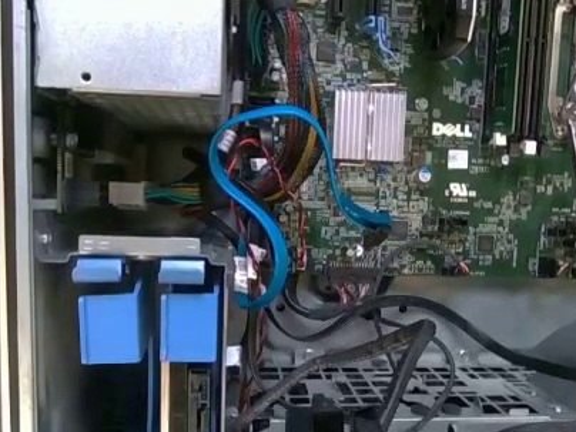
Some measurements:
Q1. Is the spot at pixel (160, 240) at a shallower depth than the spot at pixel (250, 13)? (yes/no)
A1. Yes.

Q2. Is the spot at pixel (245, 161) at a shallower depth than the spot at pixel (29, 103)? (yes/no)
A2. No.

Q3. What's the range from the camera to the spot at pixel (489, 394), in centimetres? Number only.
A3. 32.0

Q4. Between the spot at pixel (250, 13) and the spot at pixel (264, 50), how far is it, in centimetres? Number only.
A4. 2.8

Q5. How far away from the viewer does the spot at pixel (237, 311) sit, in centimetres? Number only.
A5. 28.7

